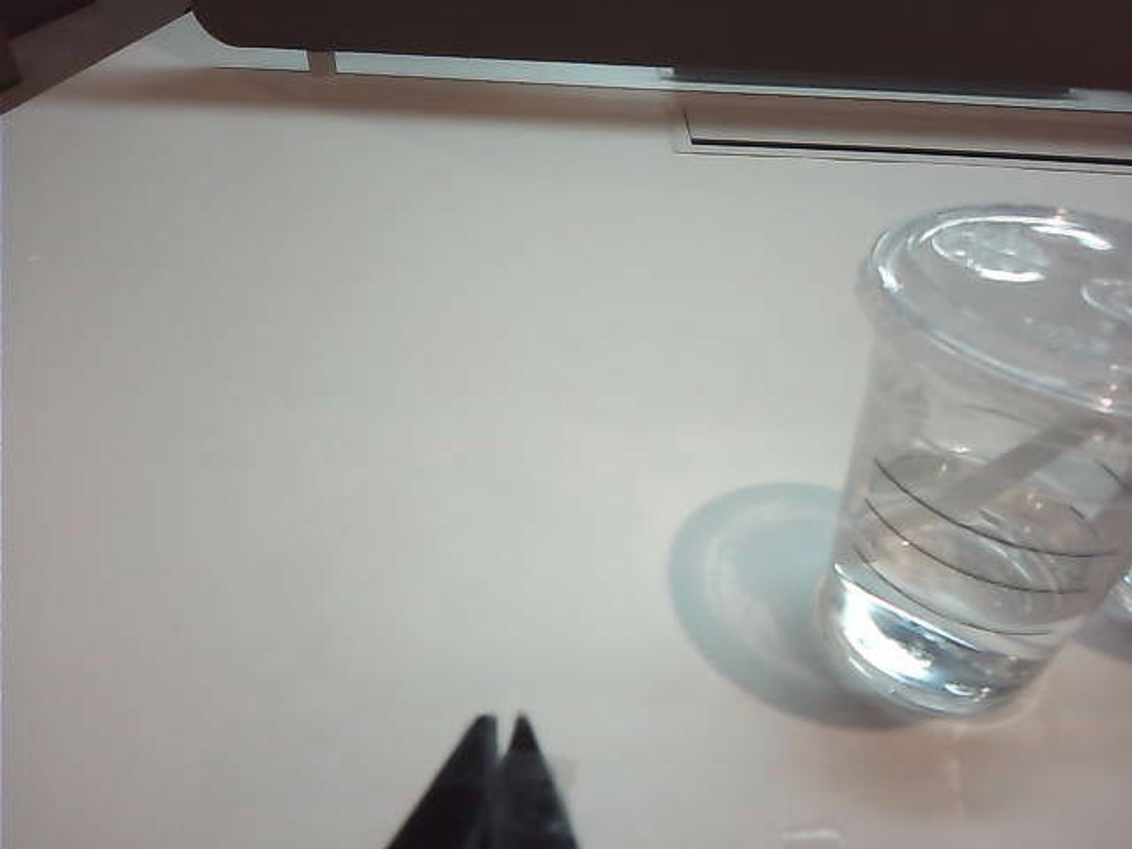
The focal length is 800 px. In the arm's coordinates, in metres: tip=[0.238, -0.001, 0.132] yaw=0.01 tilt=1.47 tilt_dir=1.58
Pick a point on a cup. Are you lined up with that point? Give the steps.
Cup: at (984, 526)
Spot straight below the gripper: below the image
Gap right in the image: about 0.102 m
Gap up in the image: about 0.083 m
Image right, in the arm's axes = (cos(yaw), sin(yaw)) = (cos(0.01), sin(0.01)) = (1.000, 0.010)
Image up, in the arm's axes = (-sin(yaw), cos(yaw)) = (-0.010, 1.000)
Move = gap right * image right + gap up * image up = 0.102 * (1.000, 0.010) + 0.083 * (-0.010, 1.000) = (0.101, 0.084) m
Goal = tip + move = (0.238, -0.001) + (0.101, 0.084) = (0.339, 0.083) m
Distance to move = sqrt(0.101^2 + 0.084^2) = 0.131 m
Lined up (within 0.02 m)? 0.131 >= 0.02, so no
